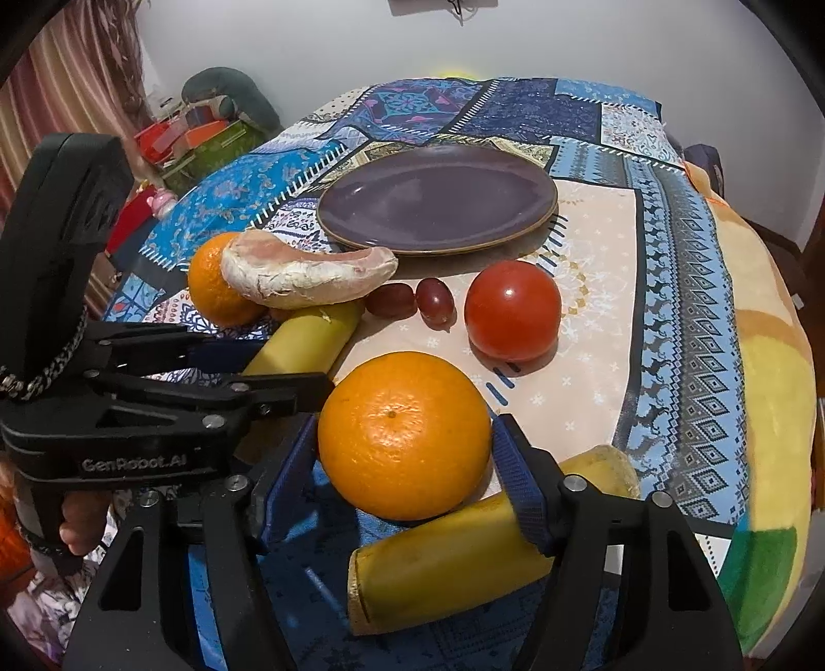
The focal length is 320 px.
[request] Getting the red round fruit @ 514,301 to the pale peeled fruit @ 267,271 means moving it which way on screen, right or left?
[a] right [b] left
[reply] [b] left
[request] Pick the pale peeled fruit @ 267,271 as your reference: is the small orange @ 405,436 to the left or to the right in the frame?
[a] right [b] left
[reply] [a] right
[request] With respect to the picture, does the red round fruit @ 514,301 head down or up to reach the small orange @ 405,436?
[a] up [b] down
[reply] [b] down
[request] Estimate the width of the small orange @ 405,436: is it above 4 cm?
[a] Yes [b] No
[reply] [a] Yes
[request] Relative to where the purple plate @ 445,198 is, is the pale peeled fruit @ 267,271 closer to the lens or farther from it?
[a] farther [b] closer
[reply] [b] closer
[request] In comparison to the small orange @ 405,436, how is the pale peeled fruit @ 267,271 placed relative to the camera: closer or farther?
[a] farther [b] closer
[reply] [a] farther
